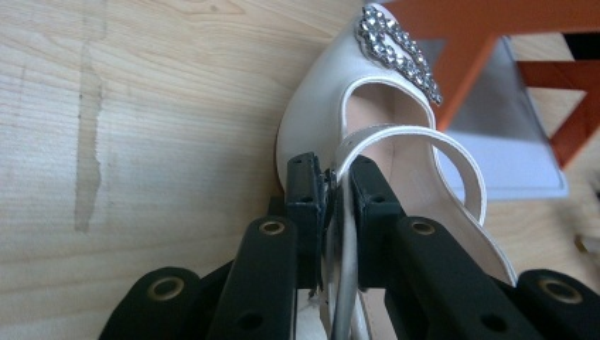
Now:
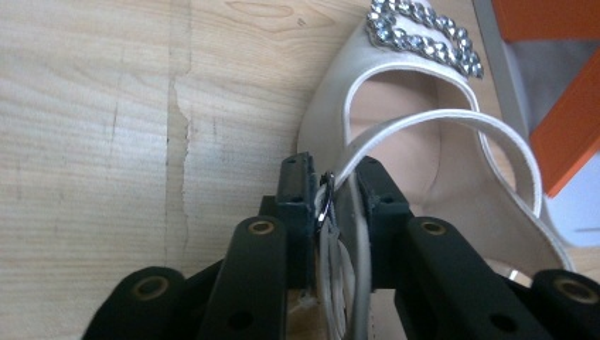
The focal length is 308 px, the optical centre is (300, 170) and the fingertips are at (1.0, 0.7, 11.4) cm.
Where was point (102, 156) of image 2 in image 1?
[8, 105]
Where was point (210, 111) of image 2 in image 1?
[123, 74]
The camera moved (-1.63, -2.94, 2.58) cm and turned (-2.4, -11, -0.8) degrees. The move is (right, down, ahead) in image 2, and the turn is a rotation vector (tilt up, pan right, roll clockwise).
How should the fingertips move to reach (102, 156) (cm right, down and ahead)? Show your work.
Match in image 1: (8, 105)
Lens distortion: small
Without the rotation = (8, 105) rotated by (2.4, 11, 0.8) degrees = (103, 98)
Shift in y = 98 - 156 = -58 px
Pixels from centre = 98 - 170 = -72 px
Depth = (focal length · move down - pixels from centre · move ahead) / shift = (308 · (-2.94) - (-72) · 2.58) / (-58) = (-905.52 - (-185.76)) / (-58) = -719.76 / (-58) = 12.4 cm
Right of the camera = (x - centre x) · depth / focal length = (102 - 300) · 12.4 / 308 = -8.0 cm
Down from the camera = (y - centre y) · depth / focal length = (156 - 170) · 12.4 / 308 = -0.6 cm
Offset = (right, down, depth) - fingertips = (-8.0, -0.6, 12.4) - (1.0, 0.7, 11.4) = (-9.0, -1.3, 1.0) cm
Would closing now pinch that exact spot? no
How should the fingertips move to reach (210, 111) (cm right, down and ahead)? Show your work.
Match in image 1: (123, 74)
Lens distortion: small
Without the rotation = (123, 74) rotated by (2.4, 11, 0.8) degrees = (194, 66)
Shift in y = 66 - 111 = -45 px
Pixels from centre = 66 - 170 = -104 px
Depth = (focal length · move down - pixels from centre · move ahead) / shift = (308 · (-2.94) - (-104) · 2.58) / (-45) = (-905.52 - (-268.32)) / (-45) = -637.2 / (-45) = 14.2 cm
Right of the camera = (x - centre x) · depth / focal length = (210 - 300) · 14.2 / 308 = -4.1 cm
Down from the camera = (y - centre y) · depth / focal length = (111 - 170) · 14.2 / 308 = -2.7 cm
Offset = (right, down, depth) - fingertips = (-4.1, -2.7, 14.2) - (1.0, 0.7, 11.4) = (-5.1, -3.4, 2.8) cm
Would closing now pinch that exact spot? no
